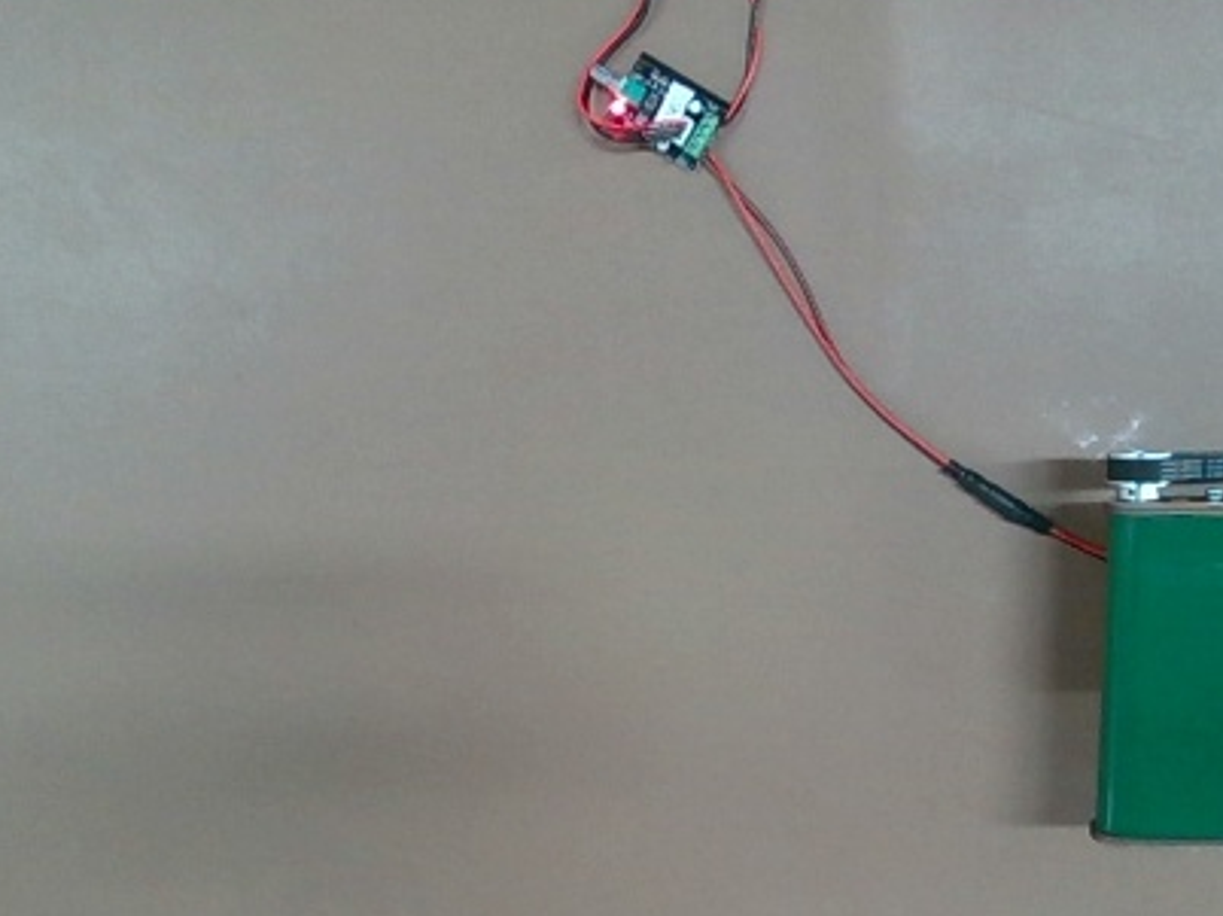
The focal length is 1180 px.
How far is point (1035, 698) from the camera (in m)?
0.598
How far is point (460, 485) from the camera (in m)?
0.597
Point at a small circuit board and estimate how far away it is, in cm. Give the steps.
Position in the image: (655, 89)
Opposite edges: (622, 82), (712, 139)
Size in the image = √((712 − 622)² + (139 − 82)²) = 107 px
Actual size ≈ 5.0 cm
Depth = focal length × actual size ÷ size in the image = 1180 × 5.0 ÷ 107 = 55.1 cm
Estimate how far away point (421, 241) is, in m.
0.578
